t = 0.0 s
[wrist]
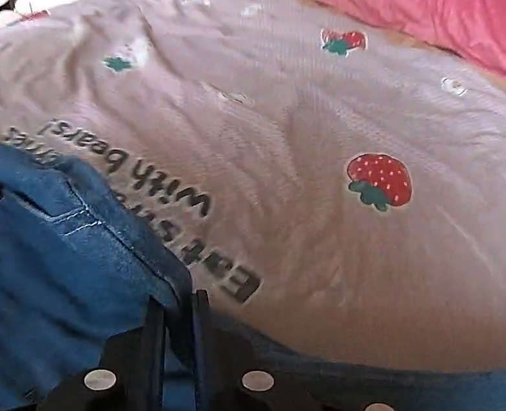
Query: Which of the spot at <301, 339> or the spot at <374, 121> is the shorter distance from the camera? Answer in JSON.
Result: {"estimate": "spot at <301, 339>"}
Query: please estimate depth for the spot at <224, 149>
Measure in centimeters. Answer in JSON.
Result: {"estimate_cm": 30.9}
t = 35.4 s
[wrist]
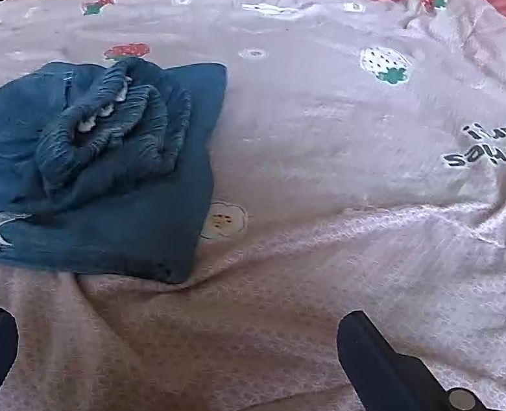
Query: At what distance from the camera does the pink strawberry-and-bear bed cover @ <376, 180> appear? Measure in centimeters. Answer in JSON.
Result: {"estimate_cm": 25.7}
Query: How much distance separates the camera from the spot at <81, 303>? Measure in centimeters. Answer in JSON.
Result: {"estimate_cm": 15.6}
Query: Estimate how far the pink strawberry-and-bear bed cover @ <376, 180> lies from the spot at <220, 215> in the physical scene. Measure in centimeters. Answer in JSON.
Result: {"estimate_cm": 10.9}
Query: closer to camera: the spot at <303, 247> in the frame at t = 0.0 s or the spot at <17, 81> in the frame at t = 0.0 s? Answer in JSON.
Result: {"estimate": "spot at <303, 247> in the frame at t = 0.0 s"}
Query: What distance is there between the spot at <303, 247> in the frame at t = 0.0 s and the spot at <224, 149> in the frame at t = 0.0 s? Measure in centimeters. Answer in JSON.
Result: {"estimate_cm": 10.6}
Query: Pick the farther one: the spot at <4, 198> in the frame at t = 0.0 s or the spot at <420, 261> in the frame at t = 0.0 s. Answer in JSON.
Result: {"estimate": "spot at <420, 261> in the frame at t = 0.0 s"}
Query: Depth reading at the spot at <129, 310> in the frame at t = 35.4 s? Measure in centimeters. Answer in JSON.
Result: {"estimate_cm": 16.2}
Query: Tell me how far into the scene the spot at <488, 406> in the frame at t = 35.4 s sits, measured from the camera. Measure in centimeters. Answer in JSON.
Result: {"estimate_cm": 12.8}
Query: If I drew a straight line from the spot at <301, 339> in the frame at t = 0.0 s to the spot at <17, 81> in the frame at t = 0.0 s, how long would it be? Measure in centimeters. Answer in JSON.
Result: {"estimate_cm": 39.8}
